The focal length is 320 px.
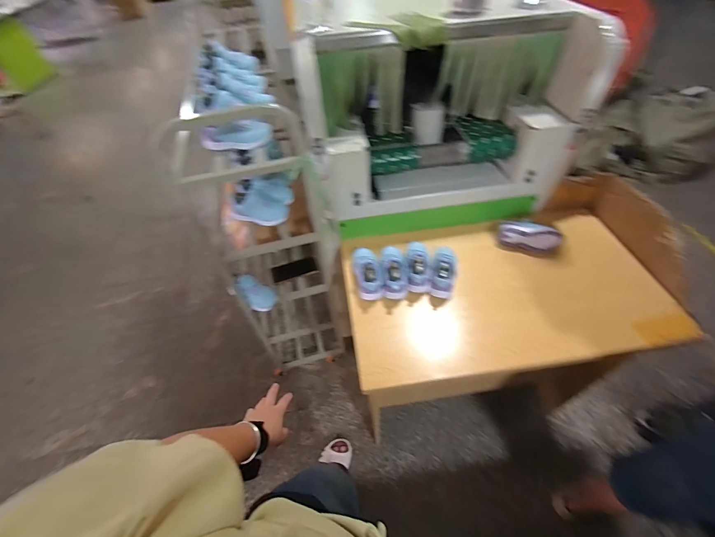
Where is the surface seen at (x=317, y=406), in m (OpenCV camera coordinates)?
(-0.181, 0.621, 1.438)

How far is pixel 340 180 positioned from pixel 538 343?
61.0cm

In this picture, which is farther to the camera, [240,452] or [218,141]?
[218,141]

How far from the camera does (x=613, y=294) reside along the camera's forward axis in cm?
84.1

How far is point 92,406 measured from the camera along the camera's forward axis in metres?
1.532

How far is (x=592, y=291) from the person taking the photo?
867 millimetres

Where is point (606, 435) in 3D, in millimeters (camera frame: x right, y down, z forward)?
(1072, 719, 1373)

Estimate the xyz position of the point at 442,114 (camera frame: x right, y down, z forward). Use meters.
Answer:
(0.248, -0.453, 0.936)

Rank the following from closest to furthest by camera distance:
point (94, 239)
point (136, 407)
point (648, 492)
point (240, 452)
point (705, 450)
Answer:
point (240, 452)
point (705, 450)
point (648, 492)
point (136, 407)
point (94, 239)

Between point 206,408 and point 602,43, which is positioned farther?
point 206,408

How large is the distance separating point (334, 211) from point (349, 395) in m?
0.942

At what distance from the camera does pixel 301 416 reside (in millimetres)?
1420

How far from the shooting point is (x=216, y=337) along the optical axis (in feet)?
5.802

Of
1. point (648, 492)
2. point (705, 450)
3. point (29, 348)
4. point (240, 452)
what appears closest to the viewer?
point (240, 452)

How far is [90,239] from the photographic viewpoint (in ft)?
6.861

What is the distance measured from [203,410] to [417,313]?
1.282m

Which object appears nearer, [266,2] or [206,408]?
[206,408]

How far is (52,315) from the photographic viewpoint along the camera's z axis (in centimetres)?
191.1

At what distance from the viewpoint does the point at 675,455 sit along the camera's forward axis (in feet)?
2.406

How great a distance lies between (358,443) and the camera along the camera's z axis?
53.15 inches

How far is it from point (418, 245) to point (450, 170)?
38.0 cm

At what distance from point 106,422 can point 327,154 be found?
159.7 centimetres

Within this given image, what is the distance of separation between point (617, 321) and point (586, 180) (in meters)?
0.430
